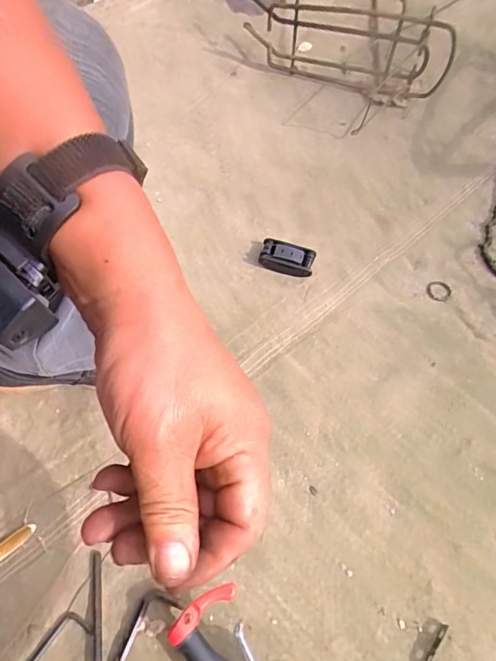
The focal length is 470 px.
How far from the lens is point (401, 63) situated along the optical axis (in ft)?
2.667

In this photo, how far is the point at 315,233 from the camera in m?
0.772

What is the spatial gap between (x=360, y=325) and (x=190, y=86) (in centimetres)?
59.3

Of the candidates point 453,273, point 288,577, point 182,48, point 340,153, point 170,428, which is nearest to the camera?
point 170,428

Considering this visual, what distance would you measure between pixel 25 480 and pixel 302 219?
1.897 feet

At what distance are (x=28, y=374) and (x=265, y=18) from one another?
0.771 meters

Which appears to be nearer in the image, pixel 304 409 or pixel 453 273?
pixel 304 409

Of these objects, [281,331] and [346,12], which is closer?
[281,331]

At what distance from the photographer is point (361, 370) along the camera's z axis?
69.2cm

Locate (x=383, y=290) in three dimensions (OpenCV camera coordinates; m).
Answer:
(0.210, -0.062, 0.749)

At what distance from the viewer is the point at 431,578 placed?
0.582 meters

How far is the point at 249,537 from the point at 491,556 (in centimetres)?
52.8

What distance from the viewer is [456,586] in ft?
1.897

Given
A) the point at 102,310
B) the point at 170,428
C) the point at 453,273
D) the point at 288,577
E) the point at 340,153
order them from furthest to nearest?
the point at 340,153, the point at 453,273, the point at 288,577, the point at 102,310, the point at 170,428

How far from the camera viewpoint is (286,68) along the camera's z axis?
929 millimetres

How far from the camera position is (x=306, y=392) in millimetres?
675

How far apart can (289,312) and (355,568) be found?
14.16 inches

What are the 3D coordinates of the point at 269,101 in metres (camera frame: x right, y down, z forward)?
(0.039, -0.441, 0.923)

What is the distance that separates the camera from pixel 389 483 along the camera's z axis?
24.84 inches

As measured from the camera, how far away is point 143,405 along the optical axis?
0.626ft

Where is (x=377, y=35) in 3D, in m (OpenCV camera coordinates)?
(0.220, -0.504, 0.833)

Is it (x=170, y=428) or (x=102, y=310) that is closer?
(x=170, y=428)

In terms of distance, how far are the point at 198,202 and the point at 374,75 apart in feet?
1.276
